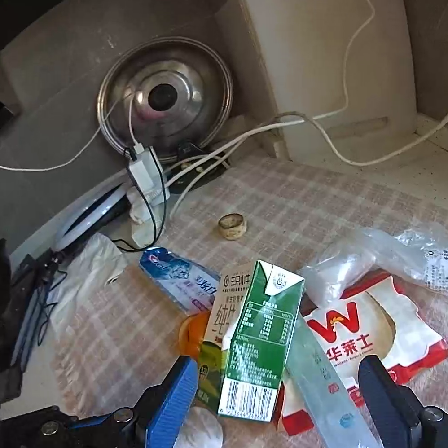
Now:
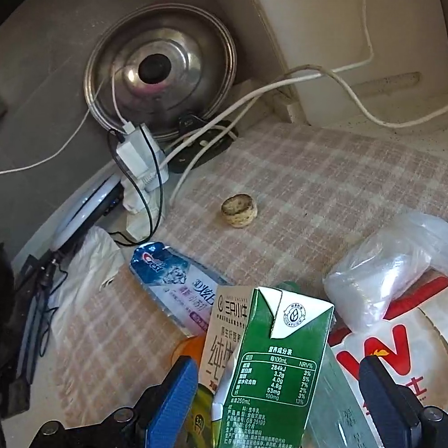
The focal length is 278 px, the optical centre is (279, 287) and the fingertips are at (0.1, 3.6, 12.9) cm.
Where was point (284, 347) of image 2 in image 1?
[272, 302]
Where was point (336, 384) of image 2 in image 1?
[308, 337]
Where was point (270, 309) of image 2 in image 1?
[265, 274]
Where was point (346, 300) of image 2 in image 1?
[312, 284]
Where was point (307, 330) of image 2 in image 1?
[288, 292]
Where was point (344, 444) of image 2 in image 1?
[314, 375]
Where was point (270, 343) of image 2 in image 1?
[264, 298]
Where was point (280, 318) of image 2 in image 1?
[271, 282]
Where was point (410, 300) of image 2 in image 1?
[360, 287]
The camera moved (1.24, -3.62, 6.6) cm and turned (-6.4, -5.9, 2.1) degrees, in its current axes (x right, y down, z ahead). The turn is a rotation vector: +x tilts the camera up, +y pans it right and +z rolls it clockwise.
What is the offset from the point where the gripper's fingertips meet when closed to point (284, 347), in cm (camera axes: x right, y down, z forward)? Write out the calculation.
Match in image 1: (272, 302)
Lens distortion: small
With the camera's turn undone = (272, 302) rotated by (6.4, 5.9, -2.1) degrees = (301, 271)
Shift in y = 271 - 347 = -76 px
Pixels from centre = 271 - 287 = -16 px
Depth = (focal length * move down - pixels from centre * move ahead) / shift = (278 * (-3.62) - (-16) * 6.6) / (-76) = (-1006.36 - (-105.6)) / (-76) = -900.76 / (-76) = 11.9 cm
Right of the camera = (x - centre x) * depth / focal length = (284 - 279) * 11.9 / 278 = 0.2 cm
Down from the camera = (y - centre y) * depth / focal length = (347 - 287) * 11.9 / 278 = 2.6 cm
From the fingertips = (right, down, depth) - fingertips = (0.2, 2.6, 11.9) - (0.1, 3.6, 12.9) = (0.1, -1.0, -1.0) cm
Would closing now pinch that exact spot? maybe
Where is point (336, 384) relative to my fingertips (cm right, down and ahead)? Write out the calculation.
Match in image 1: (308, 337)
Lens distortion: small
With the camera's turn undone = (308, 337) rotated by (6.4, 5.9, -2.1) degrees = (338, 304)
Shift in y = 304 - 384 = -80 px
Pixels from centre = 304 - 287 = 17 px
Depth = (focal length * move down - pixels from centre * move ahead) / shift = (278 * (-3.62) - 17 * 6.6) / (-80) = (-1006.36 - 112.2) / (-80) = -1118.56 / (-80) = 14.0 cm
Right of the camera ≈ 3.1 cm
Down from the camera ≈ 5.3 cm
From the fingertips = (right, down, depth) - fingertips = (3.1, 5.3, 14.0) - (0.1, 3.6, 12.9) = (3.0, 1.7, 1.1) cm
Would closing now pinch that exact spot? no
